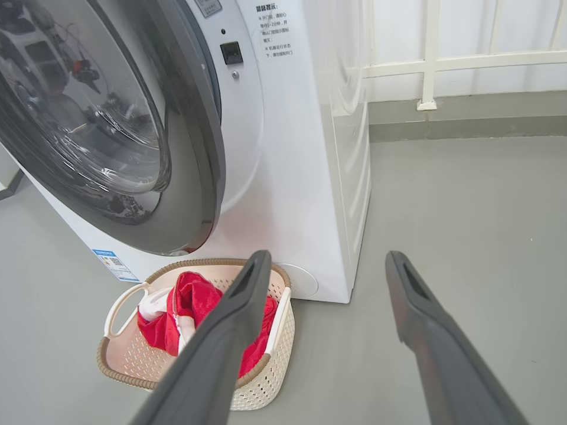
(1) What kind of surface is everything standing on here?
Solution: A smooth grey floor
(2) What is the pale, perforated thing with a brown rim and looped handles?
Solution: A laundry basket
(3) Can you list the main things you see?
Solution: Washing machine, basket, red and white cloth, white railing, gripper fingers
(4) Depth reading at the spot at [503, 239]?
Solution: 621 millimeters.
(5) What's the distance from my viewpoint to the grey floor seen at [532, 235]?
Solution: 610 millimeters.
